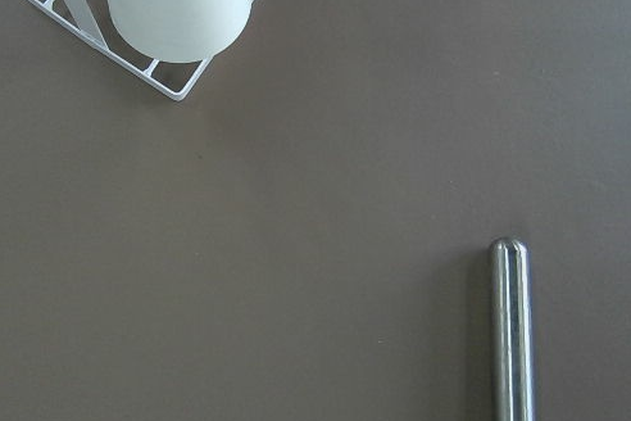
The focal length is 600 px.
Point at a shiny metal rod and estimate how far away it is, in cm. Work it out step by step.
Position in the image: (520, 354)
Endpoints: (493, 343), (532, 343)
Apparent size = 532 - 493 = 39 px
Physical size ≈ 2.3 cm
Depth = focal length * physical size / apparent size = 600 * 2.3 / 39 = 35.4 cm
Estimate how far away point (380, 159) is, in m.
0.40
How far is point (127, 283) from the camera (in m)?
0.37
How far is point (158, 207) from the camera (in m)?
0.38
